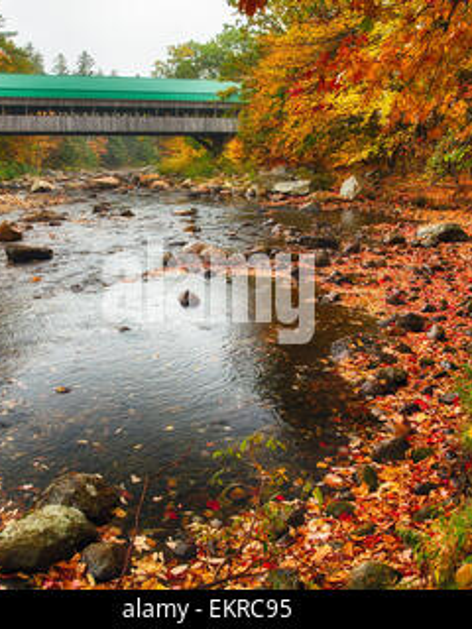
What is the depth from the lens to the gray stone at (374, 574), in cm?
244.7
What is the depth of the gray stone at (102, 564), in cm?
283.4
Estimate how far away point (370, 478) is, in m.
3.514
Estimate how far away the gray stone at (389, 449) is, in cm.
384.6
